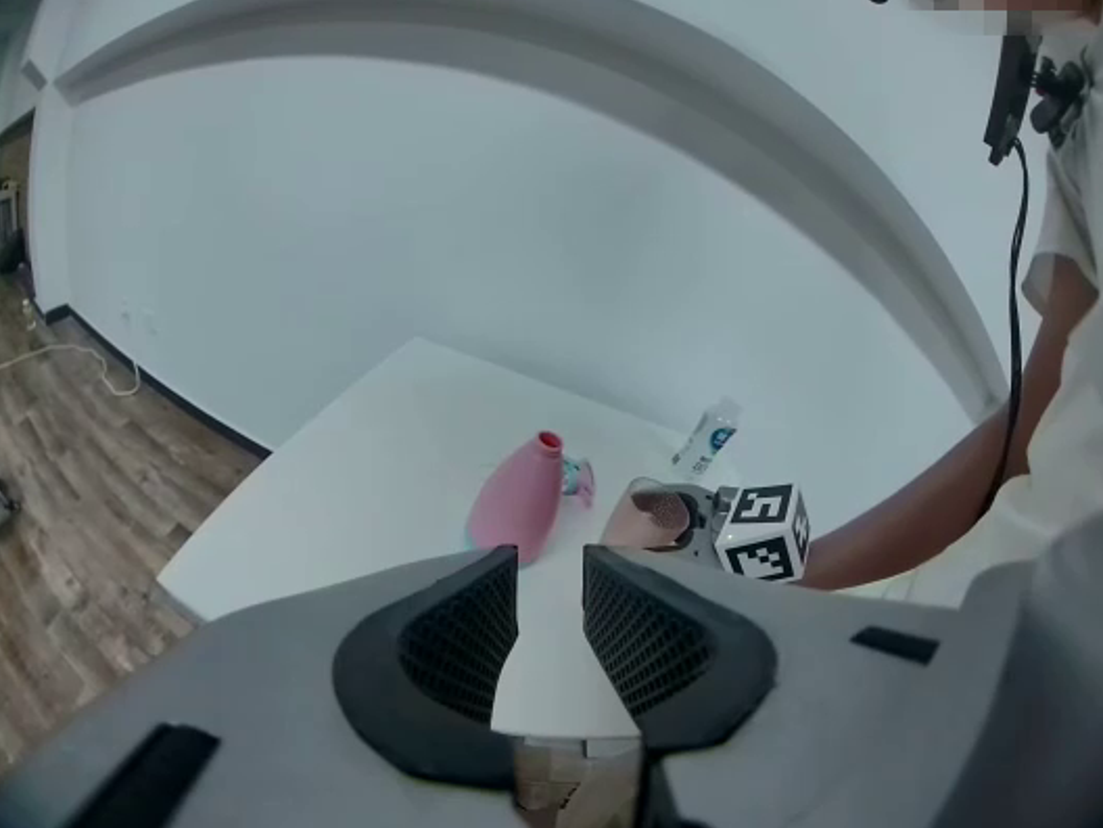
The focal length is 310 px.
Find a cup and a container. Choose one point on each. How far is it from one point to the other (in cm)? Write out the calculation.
Cup: pixel (656, 517), depth ≈ 32.6 cm
Container: pixel (517, 494), depth ≈ 26.6 cm
Gap across the image ≈ 15.4 cm
Depth gap = 32.6 − 26.6 = 6.0 cm
Straight-line distance = √(gap across the image² + depth gap²) = √(15.4² + 6.0²) = 16.5 cm
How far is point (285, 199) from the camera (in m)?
0.580
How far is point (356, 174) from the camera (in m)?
0.560
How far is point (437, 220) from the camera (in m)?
0.604
